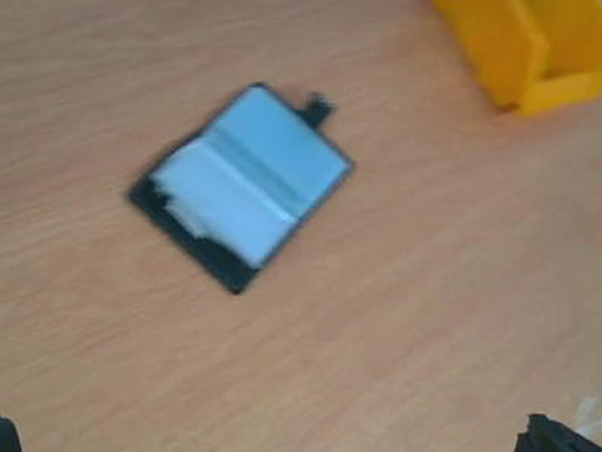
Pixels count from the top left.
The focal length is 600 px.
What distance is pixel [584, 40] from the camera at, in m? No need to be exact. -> Around 0.60 metres.
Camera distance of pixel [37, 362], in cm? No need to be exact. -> Around 34 centimetres.
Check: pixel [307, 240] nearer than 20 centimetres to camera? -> No.
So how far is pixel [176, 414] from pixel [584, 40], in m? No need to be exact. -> Around 0.52 metres.
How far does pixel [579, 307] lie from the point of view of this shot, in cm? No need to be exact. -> Around 52 centimetres.
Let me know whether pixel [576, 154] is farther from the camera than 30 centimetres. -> Yes.
